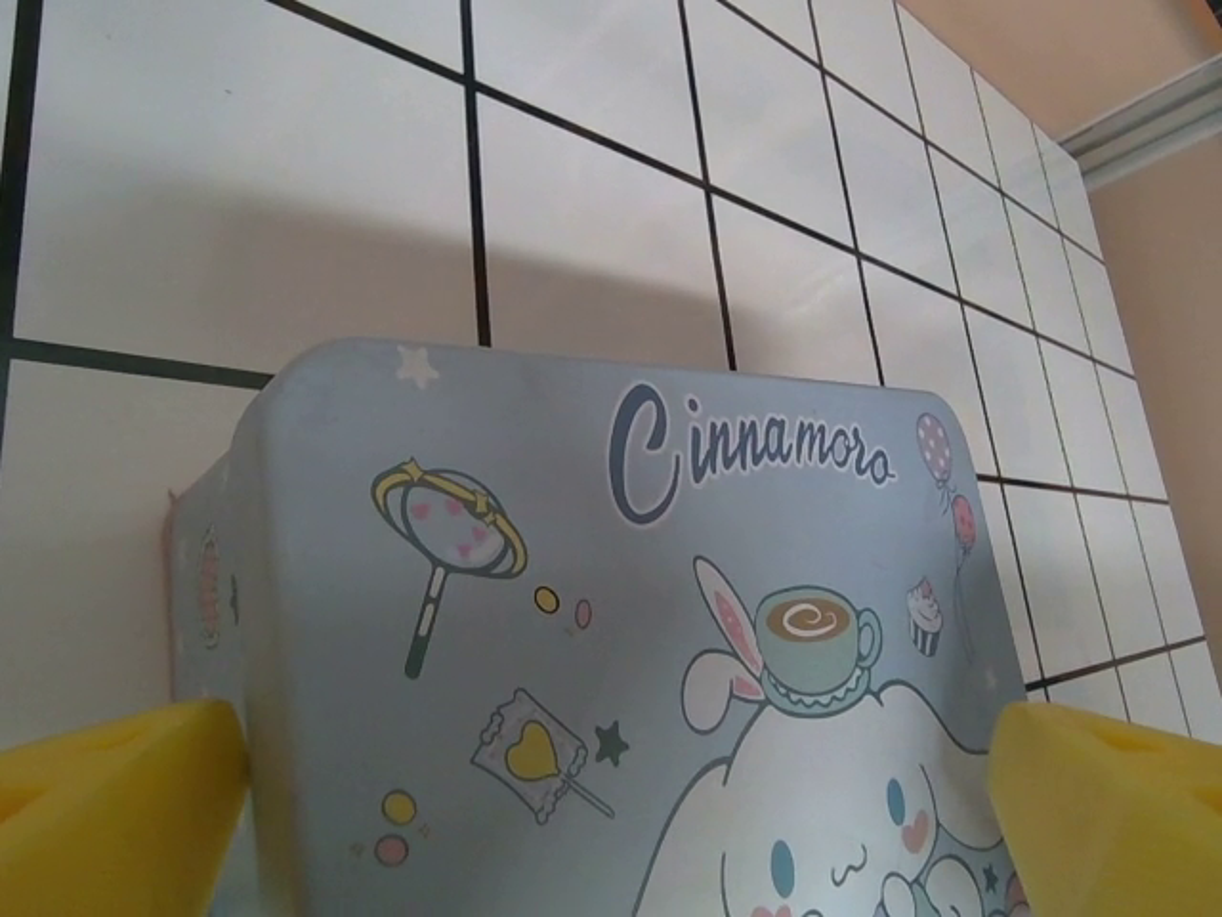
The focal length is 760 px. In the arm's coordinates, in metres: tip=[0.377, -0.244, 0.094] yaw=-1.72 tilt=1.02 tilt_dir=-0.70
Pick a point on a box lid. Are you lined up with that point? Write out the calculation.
Box lid: pixel (631, 631)
Going straight down, the gripper lands at: (585, 738)
Gap right in the picture ≈ 0.007 m
Gap up in the picture ≈ 0.014 m
Picture right, in the arm's axes = (cos(yaw), sin(yaw)) = (cos(-1.72), sin(-1.72)) = (-0.149, -0.989)
Picture up, in the arm's axes = (-sin(yaw), cos(yaw)) = (0.989, -0.149)
Move = gap right × picture right + gap up × picture up = 0.007 × (-0.149, -0.989) + 0.014 × (0.989, -0.149) = (0.013, -0.009) m
New position = tip + move = (0.377, -0.244) + (0.013, -0.009) = (0.390, -0.253) m
Distance to move = √(0.013² + (-0.009)²) = 0.016 m
Lined up (within 0.02 m)? 0.016 < 0.02, so yes
